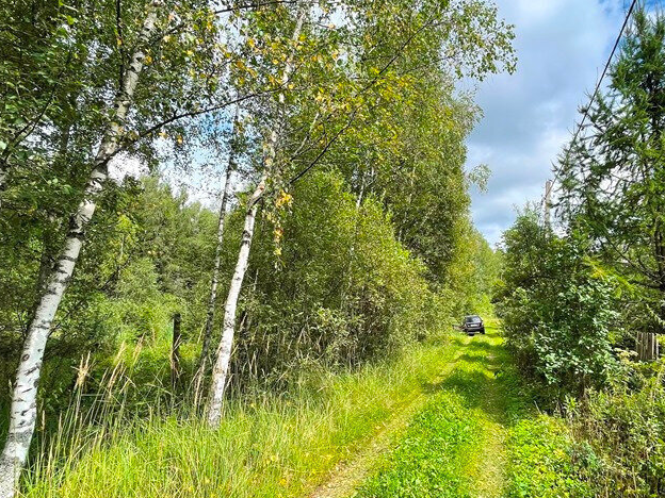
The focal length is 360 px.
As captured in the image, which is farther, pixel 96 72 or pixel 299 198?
pixel 299 198

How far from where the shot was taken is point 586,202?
8005 millimetres

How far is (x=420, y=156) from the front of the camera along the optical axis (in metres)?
14.6

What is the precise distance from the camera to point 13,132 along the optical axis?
3748 millimetres

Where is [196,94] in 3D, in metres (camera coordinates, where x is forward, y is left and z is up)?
(5.19, 1.65, 1.95)

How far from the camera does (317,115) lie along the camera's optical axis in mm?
5579

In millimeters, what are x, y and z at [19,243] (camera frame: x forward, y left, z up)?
(5219, 3807, 2)

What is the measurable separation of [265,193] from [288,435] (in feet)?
11.8

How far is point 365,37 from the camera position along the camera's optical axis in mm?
5987

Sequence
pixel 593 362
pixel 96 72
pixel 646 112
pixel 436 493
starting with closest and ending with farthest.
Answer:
pixel 436 493 < pixel 96 72 < pixel 593 362 < pixel 646 112

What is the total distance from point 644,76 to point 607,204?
3163 millimetres

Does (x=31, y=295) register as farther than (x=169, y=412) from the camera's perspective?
Yes

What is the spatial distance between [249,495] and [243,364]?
428 cm

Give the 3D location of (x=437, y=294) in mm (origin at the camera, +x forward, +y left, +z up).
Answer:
(16051, -5114, -2234)

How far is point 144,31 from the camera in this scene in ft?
13.5

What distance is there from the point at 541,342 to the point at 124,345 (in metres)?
7.50

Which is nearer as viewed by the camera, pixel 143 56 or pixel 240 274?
pixel 143 56

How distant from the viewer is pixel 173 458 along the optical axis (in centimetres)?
415

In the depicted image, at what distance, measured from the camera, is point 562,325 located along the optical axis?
689 centimetres

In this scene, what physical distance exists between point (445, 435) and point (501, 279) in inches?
343

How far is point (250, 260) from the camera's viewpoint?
8520 millimetres

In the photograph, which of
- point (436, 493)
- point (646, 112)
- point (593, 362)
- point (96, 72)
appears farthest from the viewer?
point (646, 112)

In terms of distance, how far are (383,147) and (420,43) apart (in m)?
1.81
